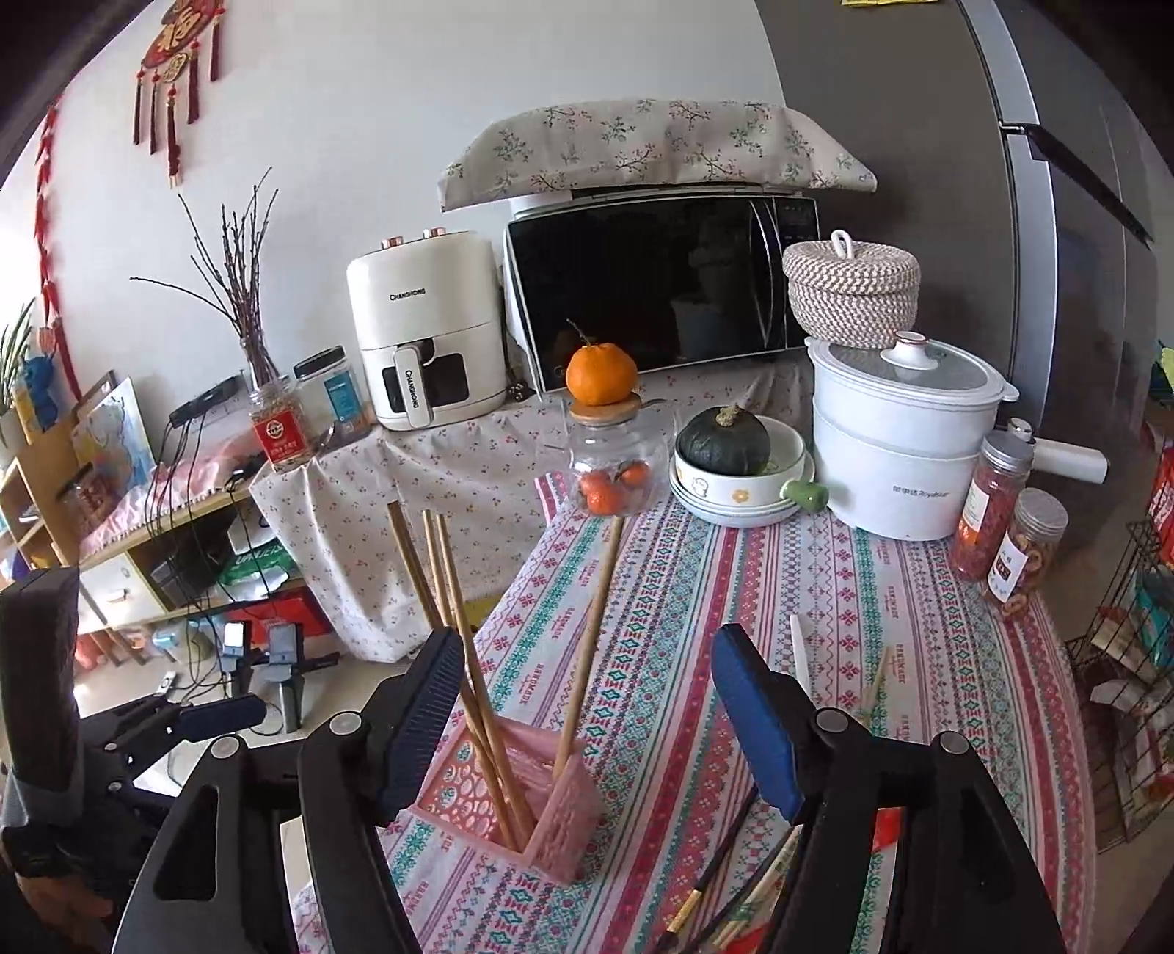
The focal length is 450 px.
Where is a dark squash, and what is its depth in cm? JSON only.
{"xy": [727, 442], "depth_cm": 44.9}
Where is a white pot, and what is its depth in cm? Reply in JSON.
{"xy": [886, 492], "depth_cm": 37.5}
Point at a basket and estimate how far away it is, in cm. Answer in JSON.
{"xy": [853, 293], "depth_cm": 35.2}
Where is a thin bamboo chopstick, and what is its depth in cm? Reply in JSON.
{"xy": [523, 816], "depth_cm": 22.0}
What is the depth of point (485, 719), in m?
0.224
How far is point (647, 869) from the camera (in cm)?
22.1
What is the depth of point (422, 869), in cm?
22.9
